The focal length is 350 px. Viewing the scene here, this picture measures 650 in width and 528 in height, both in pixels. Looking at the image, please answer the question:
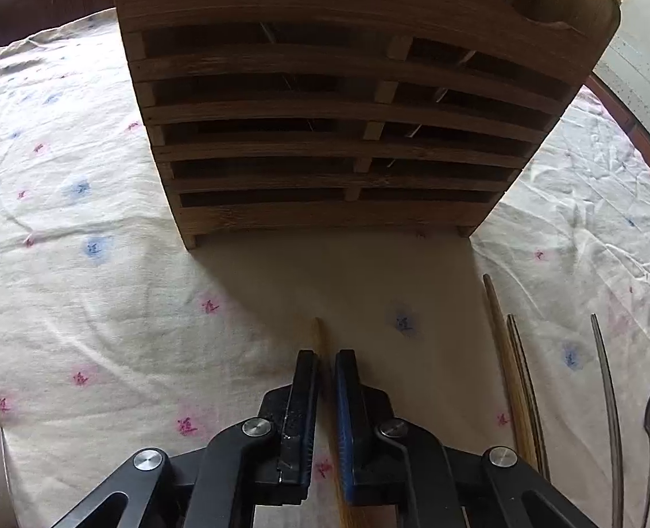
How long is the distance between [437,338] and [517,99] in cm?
9.8

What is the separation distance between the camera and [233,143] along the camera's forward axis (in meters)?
0.102

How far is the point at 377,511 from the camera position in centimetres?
10.2

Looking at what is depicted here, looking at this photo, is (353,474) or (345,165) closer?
(353,474)

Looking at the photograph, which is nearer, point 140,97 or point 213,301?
point 140,97

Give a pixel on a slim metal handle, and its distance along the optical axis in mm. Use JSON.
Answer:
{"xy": [610, 411], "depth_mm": 131}

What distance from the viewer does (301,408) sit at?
0.290ft

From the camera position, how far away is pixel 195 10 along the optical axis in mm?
62

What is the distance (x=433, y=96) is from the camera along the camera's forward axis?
9.8 cm

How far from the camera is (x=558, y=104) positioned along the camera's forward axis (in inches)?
3.89

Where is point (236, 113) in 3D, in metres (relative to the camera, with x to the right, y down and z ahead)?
(-0.025, -0.043, 0.092)

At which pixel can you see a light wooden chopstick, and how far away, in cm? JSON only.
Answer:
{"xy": [320, 337], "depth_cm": 13.2}

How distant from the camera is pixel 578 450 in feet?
0.392

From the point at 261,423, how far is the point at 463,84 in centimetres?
11.1

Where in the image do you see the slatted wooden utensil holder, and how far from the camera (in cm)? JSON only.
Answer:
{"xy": [334, 119], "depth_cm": 10.3}

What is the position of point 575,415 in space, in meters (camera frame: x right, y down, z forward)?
(0.122, 0.072, 0.129)

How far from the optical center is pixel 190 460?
69 millimetres

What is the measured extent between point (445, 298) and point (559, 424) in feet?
0.279

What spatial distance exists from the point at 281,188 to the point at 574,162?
0.845ft

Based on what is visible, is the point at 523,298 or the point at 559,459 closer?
the point at 559,459

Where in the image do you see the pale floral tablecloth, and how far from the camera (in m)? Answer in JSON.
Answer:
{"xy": [70, 251], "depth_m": 0.132}
